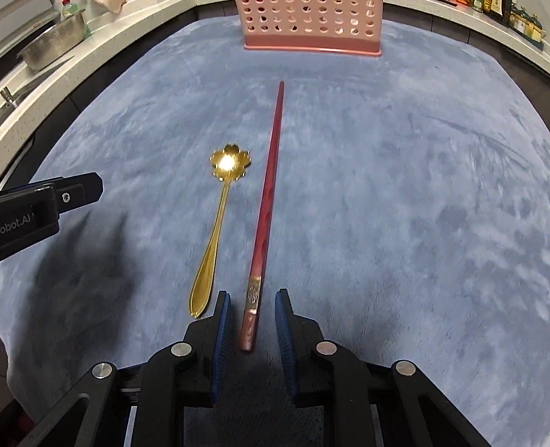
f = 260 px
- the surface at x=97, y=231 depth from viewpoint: 6.8 inches
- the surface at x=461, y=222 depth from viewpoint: 5.7 inches
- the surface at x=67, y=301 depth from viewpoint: 5.6 inches
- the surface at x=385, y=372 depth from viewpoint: 2.8 inches
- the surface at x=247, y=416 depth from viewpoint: 4.1 inches
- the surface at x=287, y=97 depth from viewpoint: 8.9 inches
